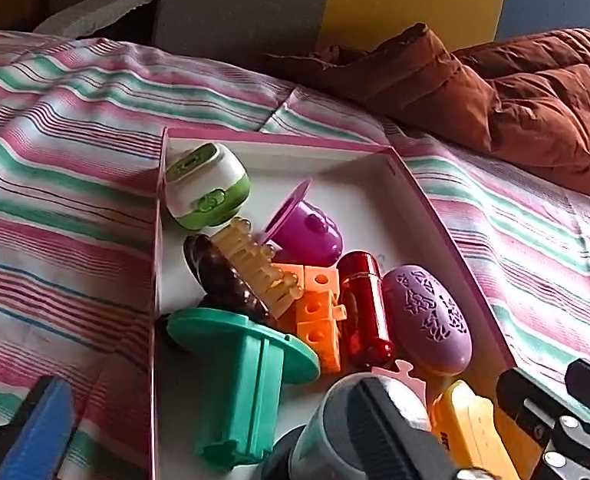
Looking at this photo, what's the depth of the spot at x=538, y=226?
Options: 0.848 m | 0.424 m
0.424 m
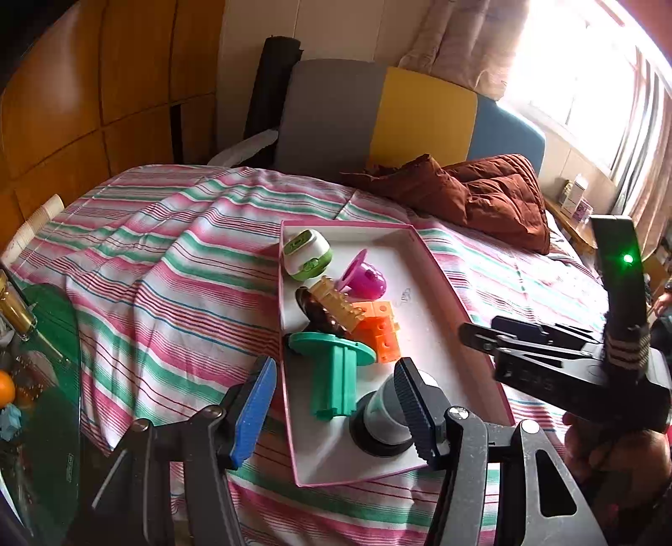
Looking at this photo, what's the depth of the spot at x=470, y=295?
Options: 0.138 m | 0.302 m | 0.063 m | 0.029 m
0.302 m
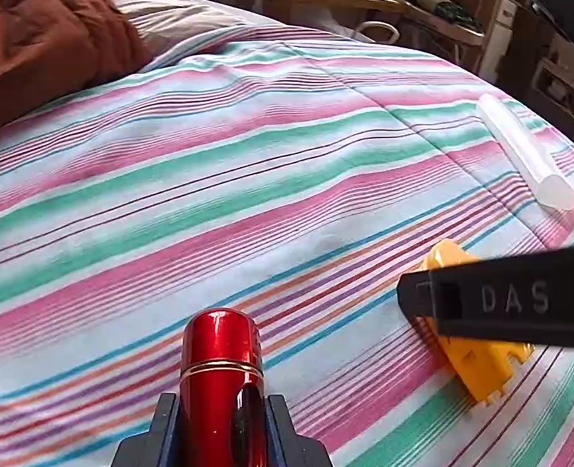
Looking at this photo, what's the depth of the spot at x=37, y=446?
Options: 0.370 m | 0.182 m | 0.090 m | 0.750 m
0.090 m
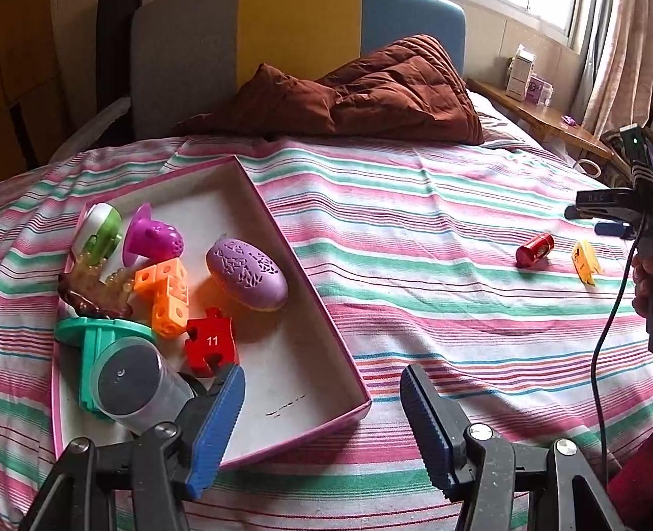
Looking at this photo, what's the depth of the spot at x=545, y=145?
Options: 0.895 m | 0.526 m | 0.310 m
0.895 m
